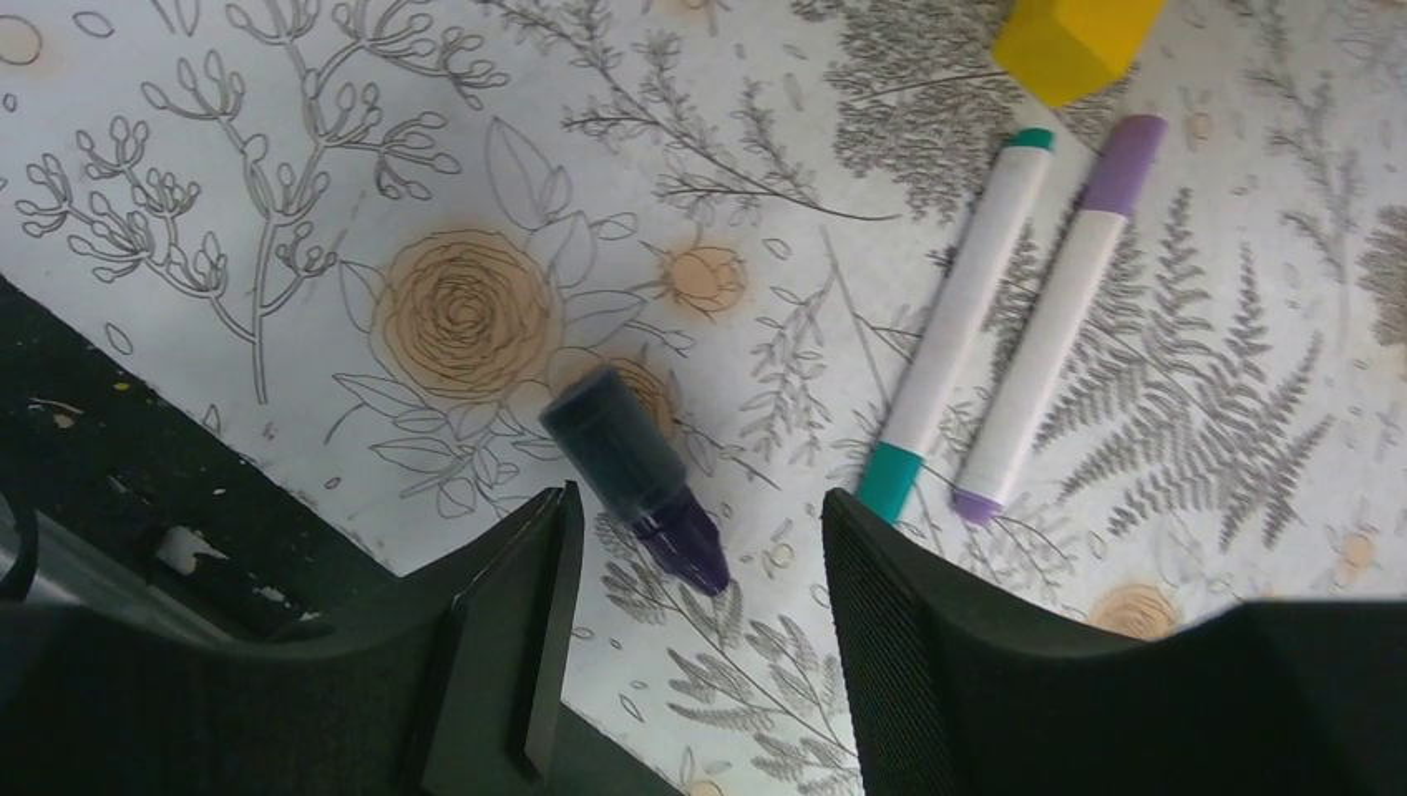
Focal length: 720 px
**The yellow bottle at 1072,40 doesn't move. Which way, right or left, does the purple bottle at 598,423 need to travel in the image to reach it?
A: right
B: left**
A

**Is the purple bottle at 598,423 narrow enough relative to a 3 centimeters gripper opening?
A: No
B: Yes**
B

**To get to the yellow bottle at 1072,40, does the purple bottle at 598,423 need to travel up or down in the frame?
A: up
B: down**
A

